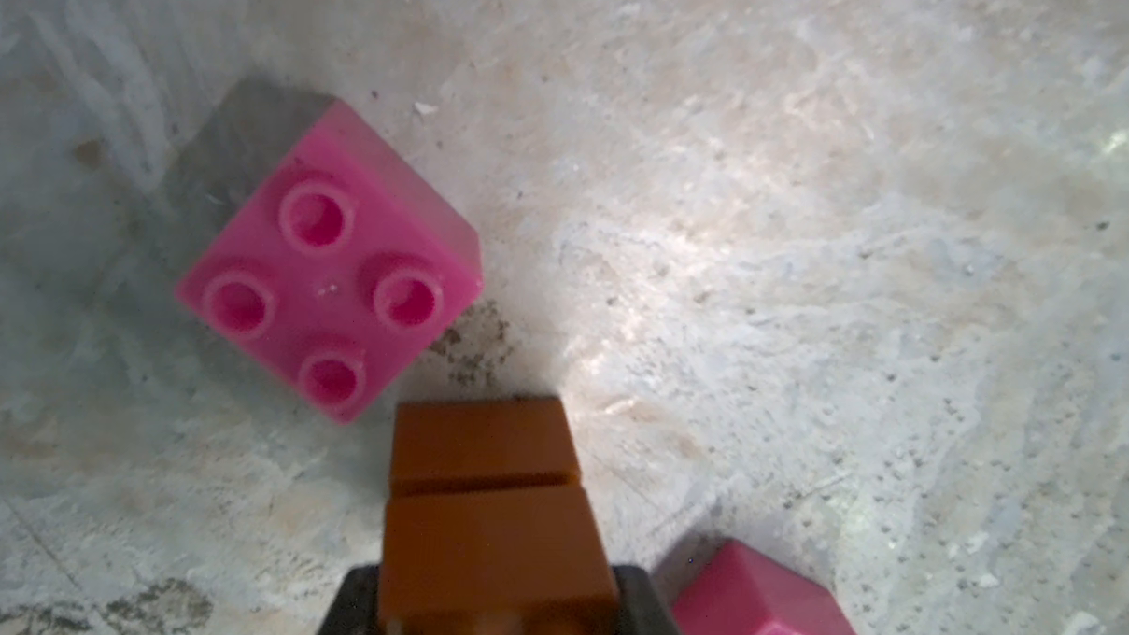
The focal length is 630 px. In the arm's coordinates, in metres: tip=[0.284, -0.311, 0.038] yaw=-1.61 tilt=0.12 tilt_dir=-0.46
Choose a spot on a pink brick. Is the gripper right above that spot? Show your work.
Pink brick: pixel (328, 289)
Where the gripper would land: (491, 594)
Offset right in the picture ≈ -0.022 m
Offset up in the picture ≈ 0.044 m
Picture right, in the arm's axes = (cos(yaw), sin(yaw)) = (cos(-1.61), sin(-1.61)) = (-0.039, -0.999)
Picture up, in the arm's axes = (-sin(yaw), cos(yaw)) = (0.999, -0.039)
Move = offset right · picture right + offset up · picture up = -0.022 · (-0.039, -0.999) + 0.044 · (0.999, -0.039) = (0.045, 0.020) m
Target = tip + move = (0.284, -0.311) + (0.045, 0.020) = (0.329, -0.291) m
Distance to move = √(0.045² + 0.020²) = 0.049 m
Lined up (within 0.02 m)? 0.049 ≥ 0.02, so no
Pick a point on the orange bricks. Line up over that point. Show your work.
Orange bricks: pixel (485, 501)
Where the gripper would land: (491, 594)
Offset right in the picture ≈ -0.001 m
Offset up in the picture ≈ 0.015 m
Picture right, in the arm's axes = (cos(yaw), sin(yaw)) = (cos(-1.61), sin(-1.61)) = (-0.039, -0.999)
Picture up, in the arm's axes = (-sin(yaw), cos(yaw)) = (0.999, -0.039)
Move = offset right · picture right + offset up · picture up = -0.001 · (-0.039, -0.999) + 0.015 · (0.999, -0.039) = (0.015, 0.000) m
Target = tip + move = (0.284, -0.311) + (0.015, 0.000) = (0.299, -0.311) m
Distance to move = √(0.015² + 0.000²) = 0.015 m
Already lined up (within 0.02 m)? 0.015 < 0.02, so yes
